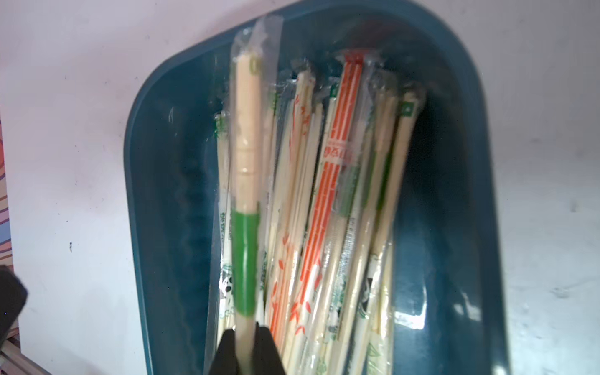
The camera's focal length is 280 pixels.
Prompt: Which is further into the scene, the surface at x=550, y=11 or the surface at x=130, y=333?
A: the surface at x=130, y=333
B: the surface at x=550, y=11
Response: A: the surface at x=130, y=333

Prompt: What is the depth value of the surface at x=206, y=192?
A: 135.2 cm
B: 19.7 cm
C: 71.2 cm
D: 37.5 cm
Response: B: 19.7 cm

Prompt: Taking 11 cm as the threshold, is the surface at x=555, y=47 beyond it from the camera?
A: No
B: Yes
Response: B: Yes

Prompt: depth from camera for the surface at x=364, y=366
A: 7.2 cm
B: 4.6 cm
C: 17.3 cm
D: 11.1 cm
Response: C: 17.3 cm

